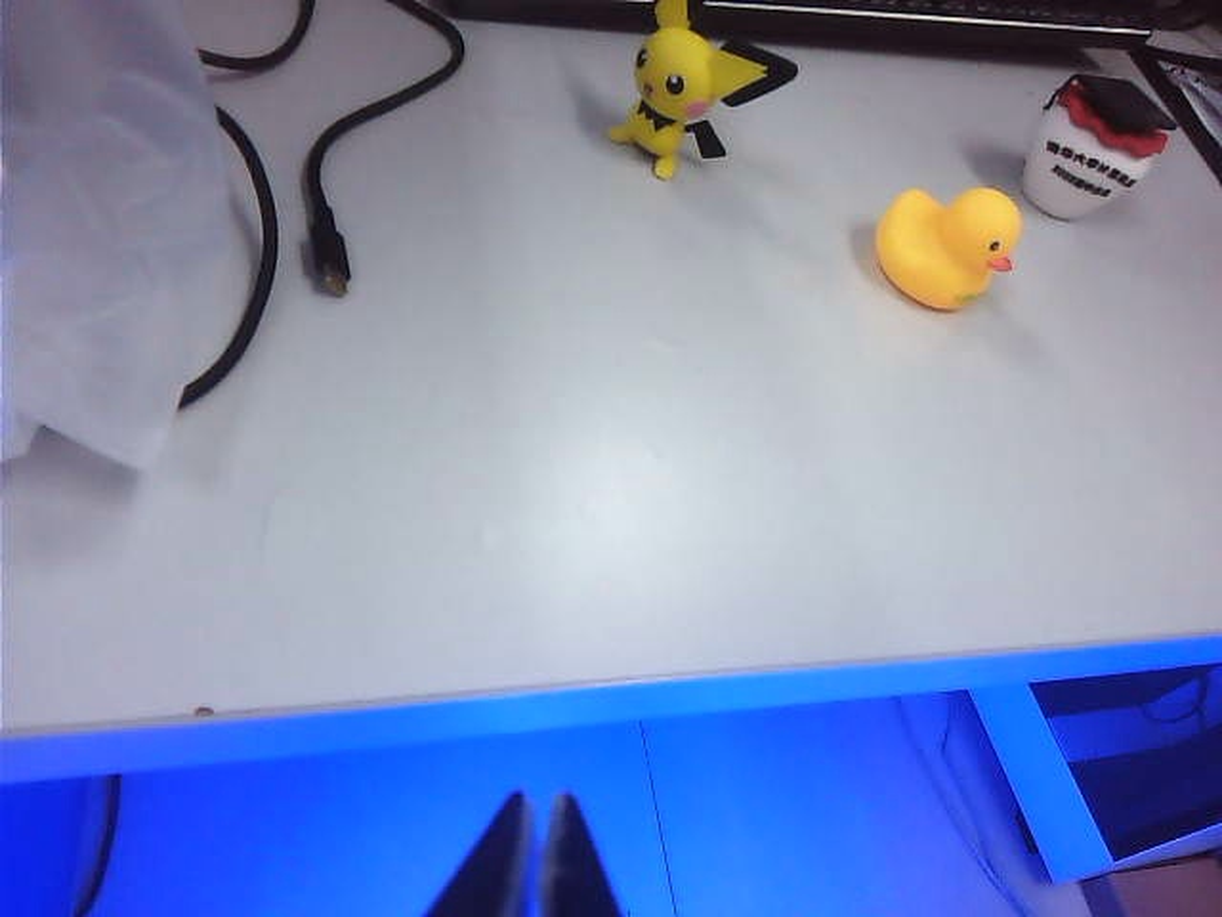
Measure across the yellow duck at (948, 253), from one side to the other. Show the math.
True size ≈ 3.8 cm
Opposite edges: (948, 205), (948, 310)
Size in the image = 310 - 205 = 105 px
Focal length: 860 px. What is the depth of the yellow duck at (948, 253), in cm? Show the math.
Depth = focal length * true size / size in the image = 860 * 3.8 / 105 = 31.1 cm
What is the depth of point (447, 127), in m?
0.32
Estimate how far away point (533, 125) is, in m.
0.34
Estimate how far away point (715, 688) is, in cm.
21.1
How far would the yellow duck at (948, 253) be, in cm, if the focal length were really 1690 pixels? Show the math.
Depth = focal length * true size / size in the image = 1690 * 3.8 / 105 = 61.2 cm
